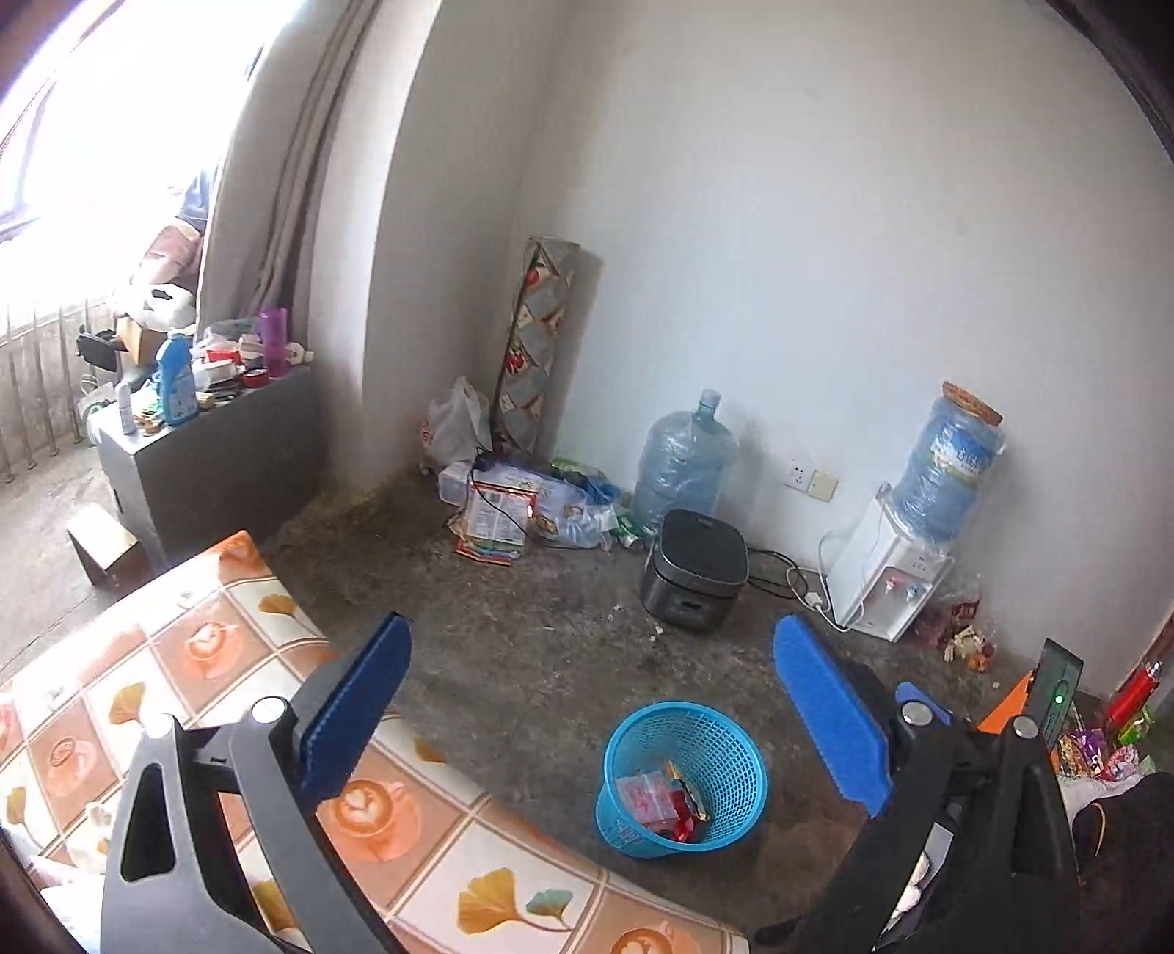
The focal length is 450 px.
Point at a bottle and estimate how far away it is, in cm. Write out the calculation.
Pixel: (690, 452)
Opposite edges: (643, 453), (723, 476)
Apparent size = sqrt((723 - 643)^2 + (476 - 453)^2) = 83 px
Real size ≈ 24.3 cm
Depth = focal length * real size / apparent size = 450 * 24.3 / 83 = 131.7 cm
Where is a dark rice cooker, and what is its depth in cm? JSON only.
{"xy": [698, 568], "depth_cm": 100.8}
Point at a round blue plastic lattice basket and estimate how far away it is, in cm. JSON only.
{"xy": [711, 750], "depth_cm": 64.6}
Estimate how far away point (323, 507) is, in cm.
115.0
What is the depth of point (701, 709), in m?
0.643
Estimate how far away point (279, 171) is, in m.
0.770
